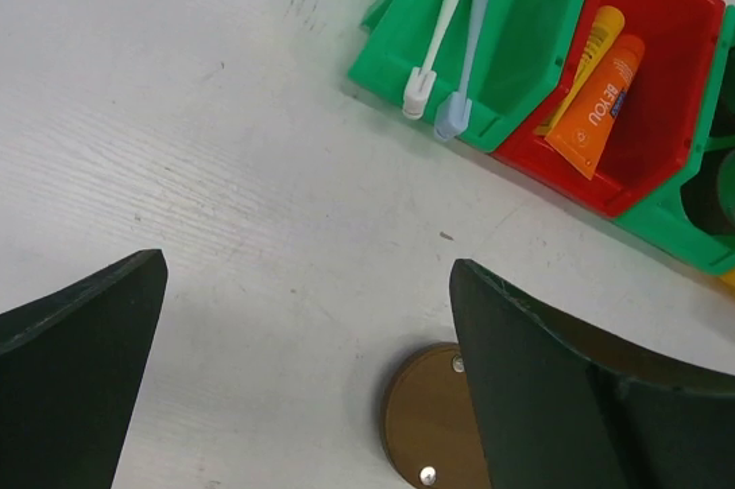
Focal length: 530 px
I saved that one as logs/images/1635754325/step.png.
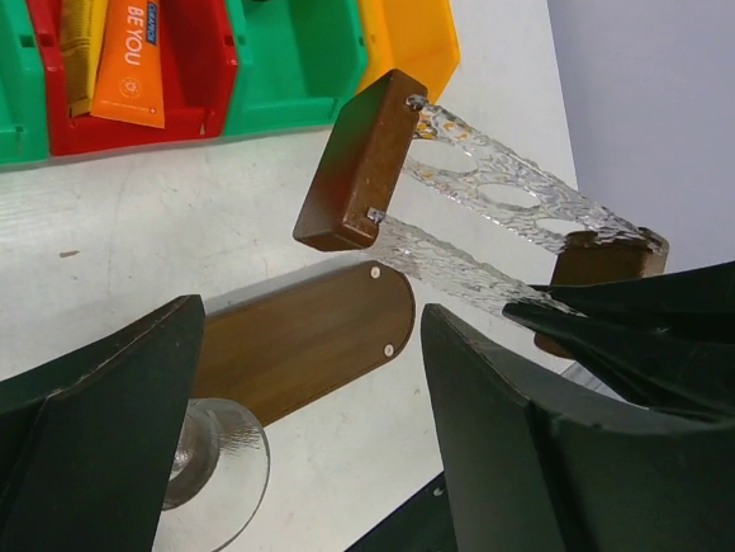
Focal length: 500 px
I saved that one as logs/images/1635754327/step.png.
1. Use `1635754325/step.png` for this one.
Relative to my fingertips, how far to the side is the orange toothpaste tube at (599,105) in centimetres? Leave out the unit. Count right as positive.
+20.8
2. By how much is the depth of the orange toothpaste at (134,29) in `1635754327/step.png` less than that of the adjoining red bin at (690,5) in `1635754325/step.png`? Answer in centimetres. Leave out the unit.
7.0
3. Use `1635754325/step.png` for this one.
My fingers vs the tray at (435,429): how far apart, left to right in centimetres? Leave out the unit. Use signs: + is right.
+7.9
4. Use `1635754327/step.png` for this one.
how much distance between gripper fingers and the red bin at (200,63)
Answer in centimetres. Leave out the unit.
27.2
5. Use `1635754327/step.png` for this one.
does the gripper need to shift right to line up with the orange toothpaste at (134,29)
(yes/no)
No
